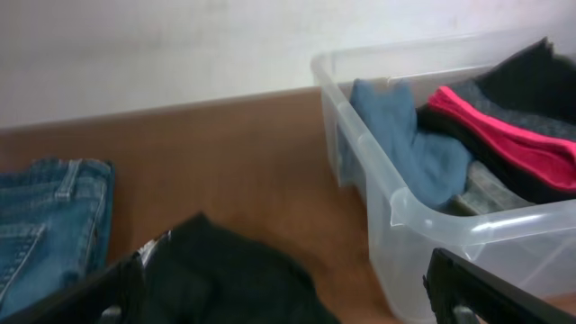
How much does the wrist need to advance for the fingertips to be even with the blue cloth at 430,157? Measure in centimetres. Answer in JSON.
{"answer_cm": 21.4}
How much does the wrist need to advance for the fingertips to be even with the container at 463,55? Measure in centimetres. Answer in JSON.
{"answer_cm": 29.7}
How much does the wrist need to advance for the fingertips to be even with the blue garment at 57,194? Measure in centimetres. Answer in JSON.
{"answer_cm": 20.1}
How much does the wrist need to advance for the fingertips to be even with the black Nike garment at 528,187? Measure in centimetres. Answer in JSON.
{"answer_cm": 16.2}
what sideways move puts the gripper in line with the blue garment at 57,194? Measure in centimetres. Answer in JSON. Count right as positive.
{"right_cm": -25.7}
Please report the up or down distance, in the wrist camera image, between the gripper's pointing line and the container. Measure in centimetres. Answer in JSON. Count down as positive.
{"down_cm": -3.5}
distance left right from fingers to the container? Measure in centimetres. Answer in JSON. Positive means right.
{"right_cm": 20.8}
